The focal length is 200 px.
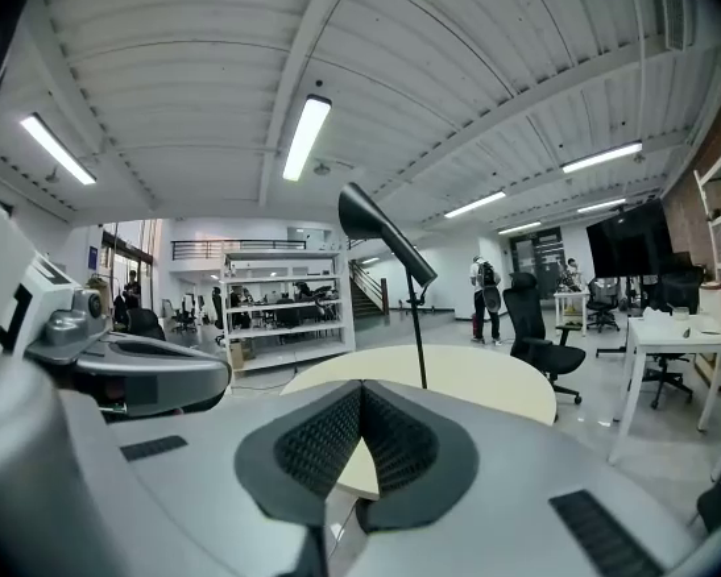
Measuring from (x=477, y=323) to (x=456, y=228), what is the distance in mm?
2923

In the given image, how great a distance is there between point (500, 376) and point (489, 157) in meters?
3.187

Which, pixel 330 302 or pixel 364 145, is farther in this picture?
pixel 330 302

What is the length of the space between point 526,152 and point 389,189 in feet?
7.503

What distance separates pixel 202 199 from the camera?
2813 millimetres

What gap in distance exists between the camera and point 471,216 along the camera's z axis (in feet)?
15.388

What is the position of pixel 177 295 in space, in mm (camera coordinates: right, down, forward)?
(-7910, 374, 6924)

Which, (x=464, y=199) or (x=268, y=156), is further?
(x=464, y=199)

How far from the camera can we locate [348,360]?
1130mm

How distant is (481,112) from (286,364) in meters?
4.489

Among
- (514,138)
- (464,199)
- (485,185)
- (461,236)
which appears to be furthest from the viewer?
(461,236)

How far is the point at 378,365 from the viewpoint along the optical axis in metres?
1.031

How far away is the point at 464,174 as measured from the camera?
2894mm

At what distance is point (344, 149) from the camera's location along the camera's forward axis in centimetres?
226.4

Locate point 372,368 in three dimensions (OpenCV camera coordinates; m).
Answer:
(0.061, 0.414, 1.005)

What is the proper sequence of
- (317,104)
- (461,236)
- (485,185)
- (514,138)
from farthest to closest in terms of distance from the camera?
1. (461,236)
2. (485,185)
3. (514,138)
4. (317,104)

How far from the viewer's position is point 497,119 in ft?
4.869

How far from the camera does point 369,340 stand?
4.505 metres

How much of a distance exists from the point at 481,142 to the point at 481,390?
299.2 centimetres

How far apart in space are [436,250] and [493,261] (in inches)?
64.05

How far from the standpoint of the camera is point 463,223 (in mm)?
4941

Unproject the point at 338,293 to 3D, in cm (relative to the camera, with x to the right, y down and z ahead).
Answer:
(-41.5, 8.9, 369.2)

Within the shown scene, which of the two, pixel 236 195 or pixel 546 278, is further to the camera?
pixel 546 278
